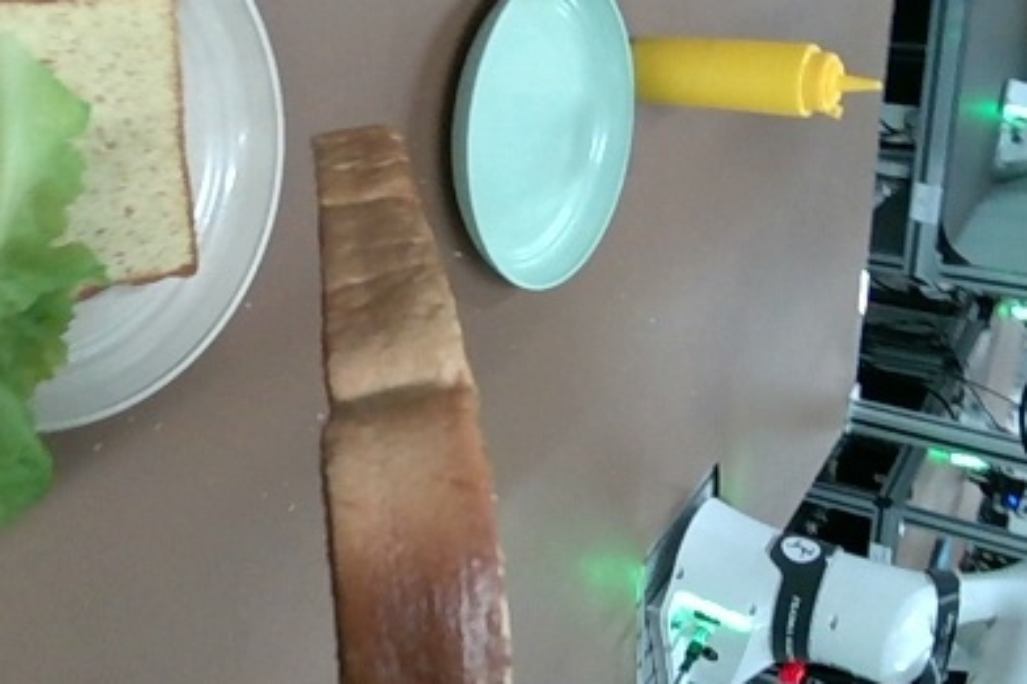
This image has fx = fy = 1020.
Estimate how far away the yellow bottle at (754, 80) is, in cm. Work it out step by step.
Actual size ≈ 4.7 cm
Opposite edges: (753, 111), (757, 41)
Size in pixels = sqrt((757 - 753)^2 + (111 - 41)^2) = 70 px
Depth = focal length * actual size / size in pixels = 1020 * 4.7 / 70 = 68.5 cm
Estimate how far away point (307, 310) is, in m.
0.506
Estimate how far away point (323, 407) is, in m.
0.531
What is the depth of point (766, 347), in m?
1.198
